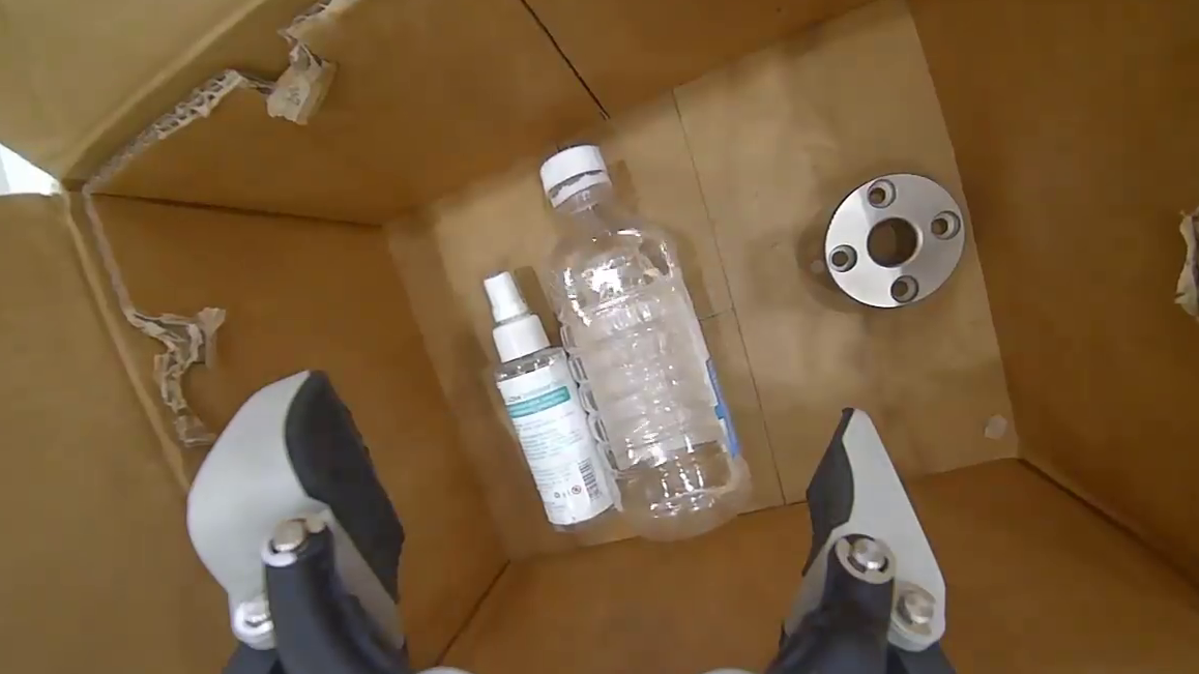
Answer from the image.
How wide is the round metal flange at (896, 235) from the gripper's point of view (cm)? 5.9
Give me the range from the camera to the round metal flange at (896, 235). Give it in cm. 21.3
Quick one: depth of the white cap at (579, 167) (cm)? 21.7
